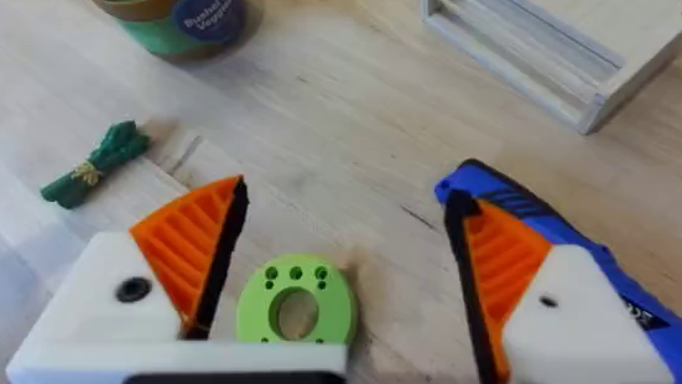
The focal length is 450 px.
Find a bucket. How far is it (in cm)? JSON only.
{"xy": [186, 21], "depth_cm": 40.8}
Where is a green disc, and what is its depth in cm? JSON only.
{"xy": [293, 274], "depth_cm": 34.3}
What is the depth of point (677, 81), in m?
0.363
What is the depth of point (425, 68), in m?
0.413
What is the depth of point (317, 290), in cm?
32.9
